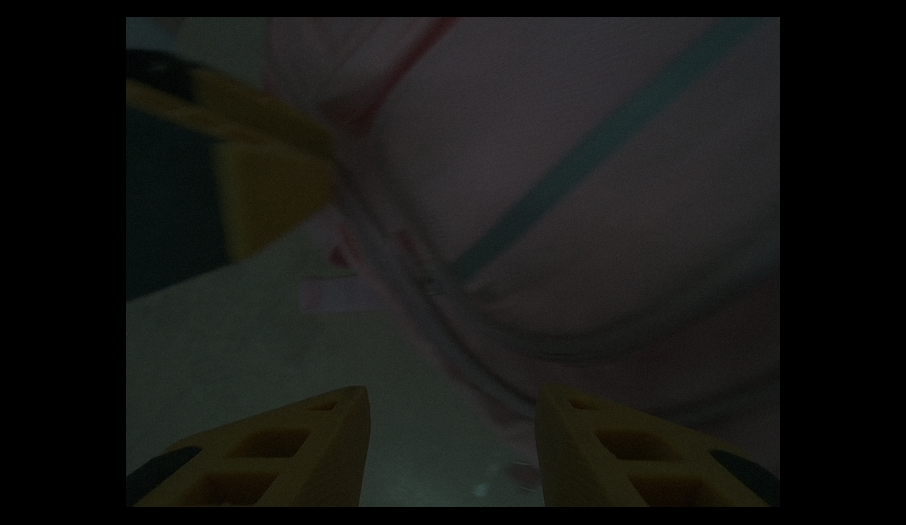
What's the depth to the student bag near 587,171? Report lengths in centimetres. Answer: It's roughly 13.7 cm from the lens.
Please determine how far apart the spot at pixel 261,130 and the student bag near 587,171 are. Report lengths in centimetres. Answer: I'd say 14.5 cm.
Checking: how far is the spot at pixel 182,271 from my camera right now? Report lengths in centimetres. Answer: Close to 11.6 cm.
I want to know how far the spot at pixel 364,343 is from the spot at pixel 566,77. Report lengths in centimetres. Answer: Close to 20.3 cm.
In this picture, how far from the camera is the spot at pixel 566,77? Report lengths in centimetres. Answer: Somewhere near 14.2 cm.
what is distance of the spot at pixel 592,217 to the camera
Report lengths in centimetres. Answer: The camera is 13.6 cm from the spot at pixel 592,217.
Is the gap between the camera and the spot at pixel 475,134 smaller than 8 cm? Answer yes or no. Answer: No.
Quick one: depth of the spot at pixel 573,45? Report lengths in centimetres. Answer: Maybe 14.2 cm.
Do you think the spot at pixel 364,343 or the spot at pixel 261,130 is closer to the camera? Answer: That would be the spot at pixel 261,130.
